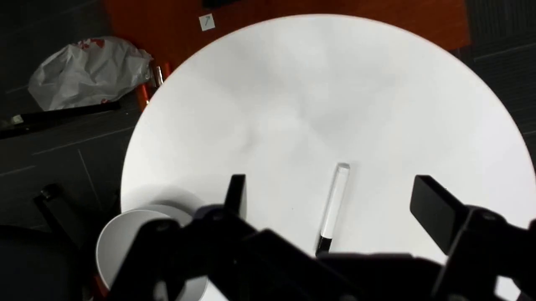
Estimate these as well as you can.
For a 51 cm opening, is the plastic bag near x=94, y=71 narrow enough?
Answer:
Yes.
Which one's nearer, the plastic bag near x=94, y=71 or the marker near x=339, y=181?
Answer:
The marker, by the look of it.
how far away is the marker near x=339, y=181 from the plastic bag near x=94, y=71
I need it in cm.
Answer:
Around 96.2 cm, point to point.
